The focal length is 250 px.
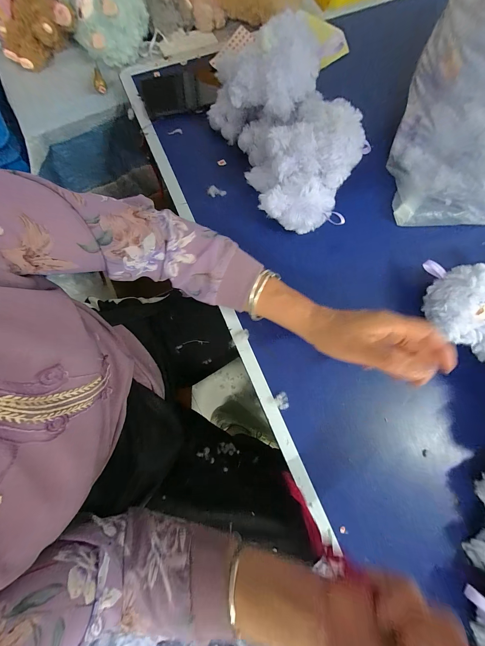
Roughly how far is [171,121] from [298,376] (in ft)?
1.513

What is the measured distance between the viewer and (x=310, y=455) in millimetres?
352

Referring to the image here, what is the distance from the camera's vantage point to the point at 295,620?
225mm

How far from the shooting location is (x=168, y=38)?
0.429 meters

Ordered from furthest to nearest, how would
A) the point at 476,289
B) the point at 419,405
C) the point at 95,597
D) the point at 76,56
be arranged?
the point at 76,56, the point at 419,405, the point at 476,289, the point at 95,597

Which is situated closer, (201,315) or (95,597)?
(95,597)

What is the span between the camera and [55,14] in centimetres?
38.0

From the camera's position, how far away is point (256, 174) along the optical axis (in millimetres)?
368

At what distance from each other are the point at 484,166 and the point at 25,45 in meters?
0.736

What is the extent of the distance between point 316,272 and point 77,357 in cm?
35.5

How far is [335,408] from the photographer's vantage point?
359mm

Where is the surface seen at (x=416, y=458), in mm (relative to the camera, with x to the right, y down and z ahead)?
(232, 179, 348)

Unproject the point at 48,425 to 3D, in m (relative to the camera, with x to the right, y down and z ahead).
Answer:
(-0.178, 0.093, 0.224)

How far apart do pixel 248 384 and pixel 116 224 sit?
27.97 inches

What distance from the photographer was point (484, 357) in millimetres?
355

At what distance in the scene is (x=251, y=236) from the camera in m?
0.393

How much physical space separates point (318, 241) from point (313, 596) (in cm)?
40.8

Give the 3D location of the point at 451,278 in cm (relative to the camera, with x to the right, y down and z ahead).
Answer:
(28.2, -6.2, 34.1)

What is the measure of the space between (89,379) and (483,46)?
56.8 cm

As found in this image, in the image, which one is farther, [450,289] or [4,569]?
[450,289]

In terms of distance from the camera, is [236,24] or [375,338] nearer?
[375,338]

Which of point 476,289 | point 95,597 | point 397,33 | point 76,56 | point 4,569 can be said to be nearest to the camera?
point 4,569

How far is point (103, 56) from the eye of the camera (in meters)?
0.405
